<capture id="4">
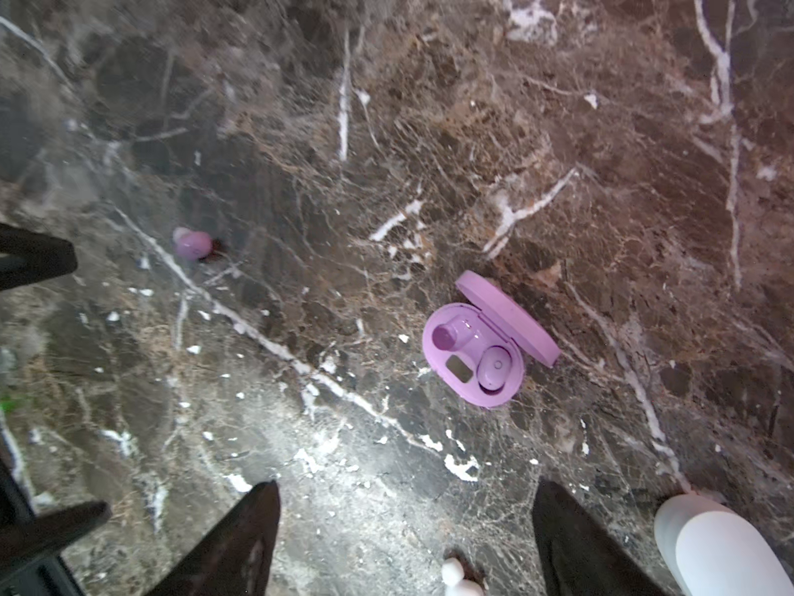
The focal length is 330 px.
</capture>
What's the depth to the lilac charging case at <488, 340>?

0.183 m

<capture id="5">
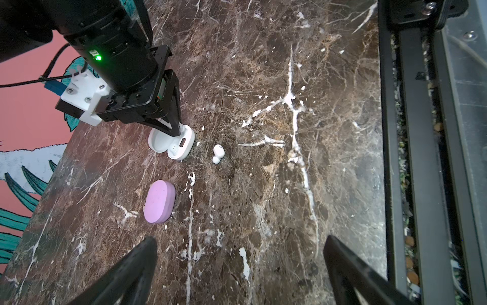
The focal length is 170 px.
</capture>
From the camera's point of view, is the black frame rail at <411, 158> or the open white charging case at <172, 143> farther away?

The open white charging case

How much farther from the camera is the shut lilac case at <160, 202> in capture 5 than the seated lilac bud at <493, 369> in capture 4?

0.080 m

